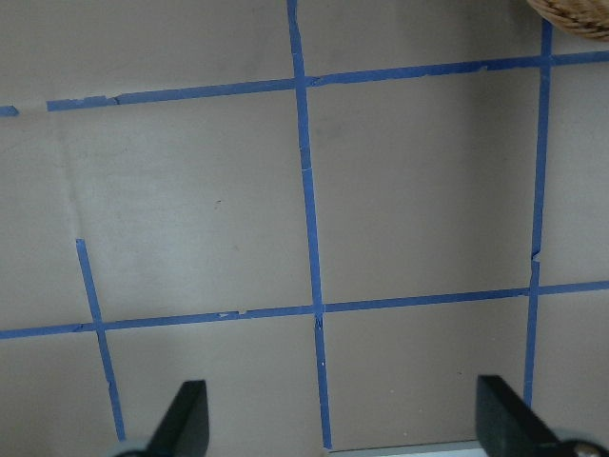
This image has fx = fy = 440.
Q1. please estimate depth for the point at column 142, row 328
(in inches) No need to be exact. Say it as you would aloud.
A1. nineteen inches

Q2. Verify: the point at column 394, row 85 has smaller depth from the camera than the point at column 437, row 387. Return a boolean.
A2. true

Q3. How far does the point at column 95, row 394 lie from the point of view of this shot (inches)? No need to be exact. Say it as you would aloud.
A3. twenty inches

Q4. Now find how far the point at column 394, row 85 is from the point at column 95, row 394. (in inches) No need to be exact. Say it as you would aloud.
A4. nineteen inches

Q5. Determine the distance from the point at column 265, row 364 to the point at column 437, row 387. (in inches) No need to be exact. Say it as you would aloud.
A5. eight inches

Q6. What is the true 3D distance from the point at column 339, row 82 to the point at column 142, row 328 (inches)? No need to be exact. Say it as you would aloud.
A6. thirteen inches

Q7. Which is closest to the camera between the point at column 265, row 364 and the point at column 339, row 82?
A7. the point at column 339, row 82

